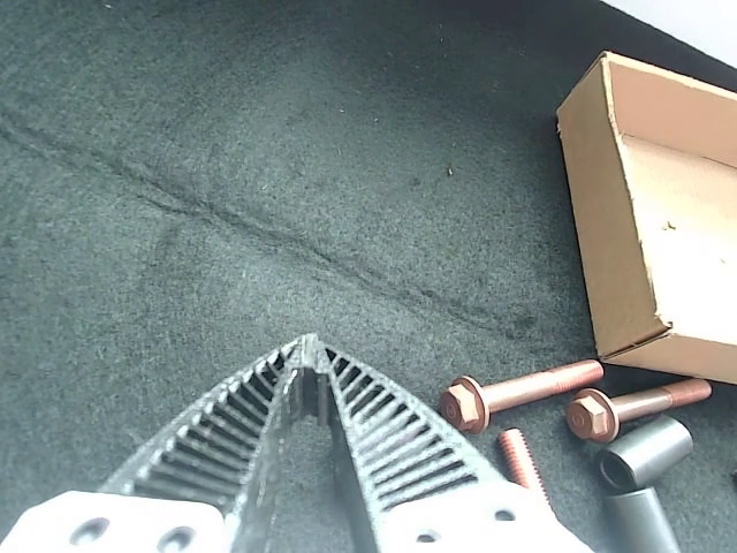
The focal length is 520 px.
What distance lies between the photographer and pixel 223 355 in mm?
170

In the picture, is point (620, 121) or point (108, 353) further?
point (620, 121)

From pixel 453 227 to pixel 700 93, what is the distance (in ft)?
0.54

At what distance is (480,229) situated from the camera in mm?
227

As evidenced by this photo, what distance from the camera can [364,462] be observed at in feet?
0.30

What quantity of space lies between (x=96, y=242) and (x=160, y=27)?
11.0 centimetres

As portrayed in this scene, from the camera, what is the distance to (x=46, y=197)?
17.9cm

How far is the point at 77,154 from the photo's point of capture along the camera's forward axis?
190 mm

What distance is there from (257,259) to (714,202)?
0.817ft

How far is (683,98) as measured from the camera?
279 mm

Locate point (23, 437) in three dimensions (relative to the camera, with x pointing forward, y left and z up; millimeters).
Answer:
(145, 92, -47)

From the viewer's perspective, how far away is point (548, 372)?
19.2cm

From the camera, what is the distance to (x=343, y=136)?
230mm

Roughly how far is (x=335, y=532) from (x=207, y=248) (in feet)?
0.33

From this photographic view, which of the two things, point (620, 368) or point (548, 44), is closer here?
point (620, 368)

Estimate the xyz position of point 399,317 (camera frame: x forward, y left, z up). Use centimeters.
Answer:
(19.5, -1.6, -1.8)

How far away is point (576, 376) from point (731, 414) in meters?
0.09

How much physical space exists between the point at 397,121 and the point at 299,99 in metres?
0.05

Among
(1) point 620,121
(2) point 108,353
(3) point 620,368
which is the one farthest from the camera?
(1) point 620,121

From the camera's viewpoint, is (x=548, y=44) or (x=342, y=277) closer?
(x=342, y=277)

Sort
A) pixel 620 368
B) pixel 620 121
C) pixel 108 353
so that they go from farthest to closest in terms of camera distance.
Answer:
pixel 620 121
pixel 620 368
pixel 108 353

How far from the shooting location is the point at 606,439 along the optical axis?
18.5cm

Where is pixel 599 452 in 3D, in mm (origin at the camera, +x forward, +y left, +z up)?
(186, -86, -65)
